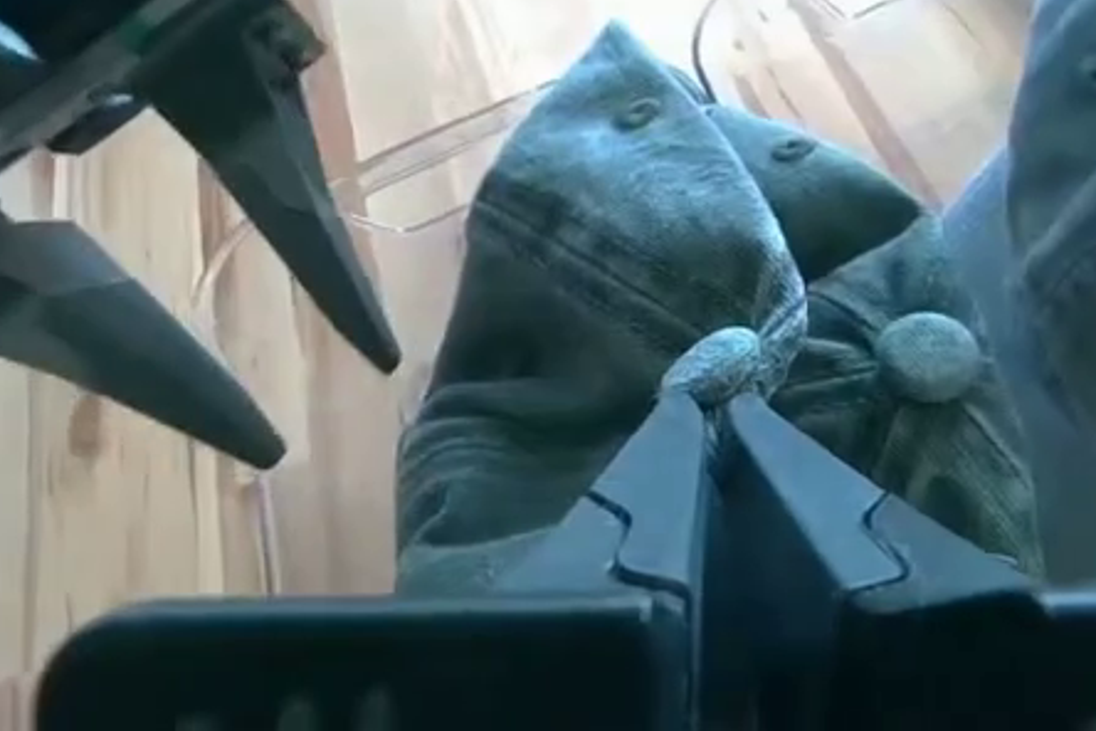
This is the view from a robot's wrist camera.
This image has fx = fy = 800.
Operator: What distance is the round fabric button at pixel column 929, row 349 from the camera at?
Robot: Approximately 13.4 centimetres.
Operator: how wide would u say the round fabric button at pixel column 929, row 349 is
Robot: Around 1.8 centimetres, I'd say.
